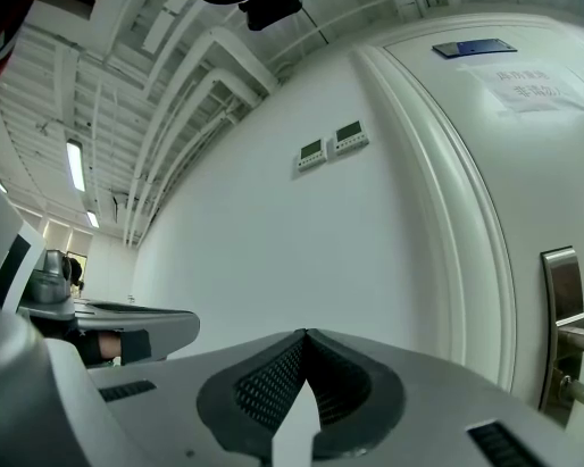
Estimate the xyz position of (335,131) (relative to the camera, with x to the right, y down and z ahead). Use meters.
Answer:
(0.115, -0.280, 0.420)

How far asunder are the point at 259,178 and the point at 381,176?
42.3cm

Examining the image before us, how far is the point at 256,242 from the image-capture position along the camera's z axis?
485mm

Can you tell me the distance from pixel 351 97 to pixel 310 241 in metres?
0.49

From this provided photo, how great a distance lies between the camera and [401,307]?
21.5 centimetres

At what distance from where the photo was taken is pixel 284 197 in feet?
1.56

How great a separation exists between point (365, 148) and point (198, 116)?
5.530 ft

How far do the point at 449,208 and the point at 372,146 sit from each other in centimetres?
22.7

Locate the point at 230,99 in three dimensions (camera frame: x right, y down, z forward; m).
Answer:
(-0.469, -0.994, 1.066)

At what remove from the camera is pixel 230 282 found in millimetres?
509

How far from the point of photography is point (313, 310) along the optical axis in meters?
0.31

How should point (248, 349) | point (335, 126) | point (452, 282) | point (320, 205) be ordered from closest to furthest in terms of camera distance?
1. point (248, 349)
2. point (452, 282)
3. point (320, 205)
4. point (335, 126)

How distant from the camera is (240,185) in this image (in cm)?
68.6

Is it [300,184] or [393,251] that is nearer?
[393,251]

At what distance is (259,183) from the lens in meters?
0.59

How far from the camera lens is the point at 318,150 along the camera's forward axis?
43.5 cm

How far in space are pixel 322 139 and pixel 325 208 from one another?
223 millimetres

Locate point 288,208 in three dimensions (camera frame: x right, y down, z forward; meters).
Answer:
(-0.011, -0.066, 0.449)

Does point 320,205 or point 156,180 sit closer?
point 320,205

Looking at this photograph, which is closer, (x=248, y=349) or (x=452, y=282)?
(x=248, y=349)

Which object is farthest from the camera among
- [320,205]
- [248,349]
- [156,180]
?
[156,180]

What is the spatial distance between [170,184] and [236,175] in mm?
1908

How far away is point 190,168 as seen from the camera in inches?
67.79
